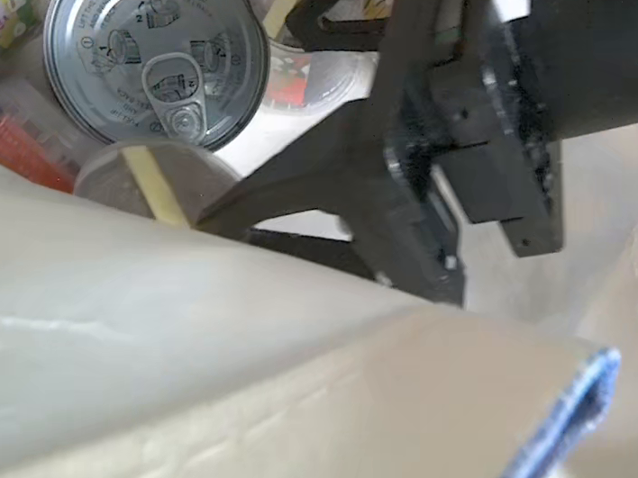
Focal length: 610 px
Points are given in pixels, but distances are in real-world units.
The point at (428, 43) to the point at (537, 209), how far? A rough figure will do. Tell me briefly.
Straight line: 49 mm.

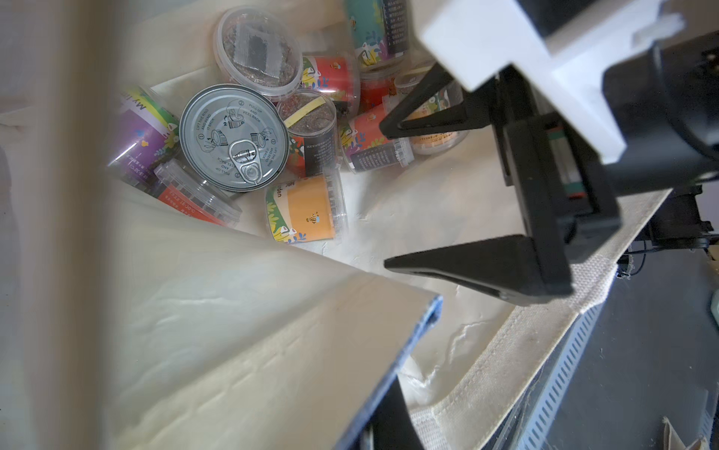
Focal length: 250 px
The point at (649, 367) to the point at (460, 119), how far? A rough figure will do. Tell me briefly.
Straight line: 637 mm.

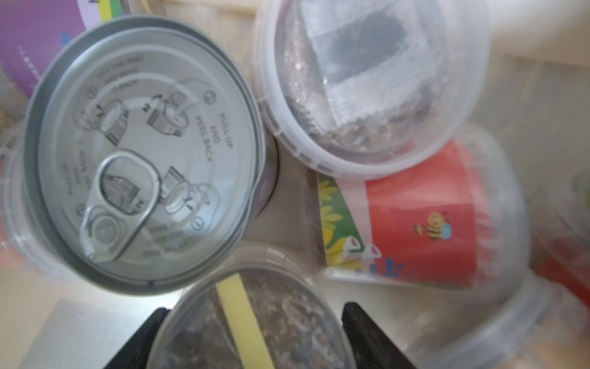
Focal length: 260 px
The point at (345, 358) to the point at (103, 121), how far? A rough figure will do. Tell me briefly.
Straight line: 95 mm.

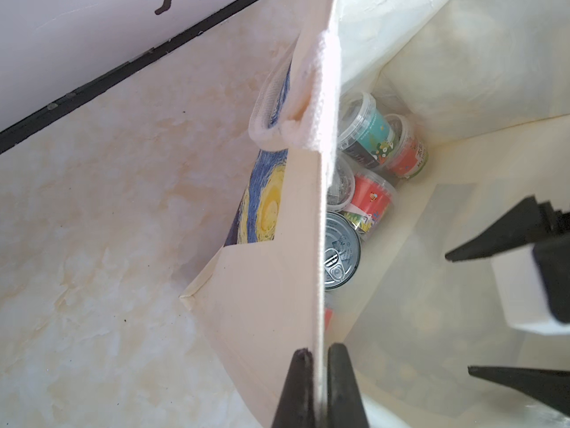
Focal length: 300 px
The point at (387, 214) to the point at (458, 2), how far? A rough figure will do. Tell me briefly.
Straight line: 217 mm.

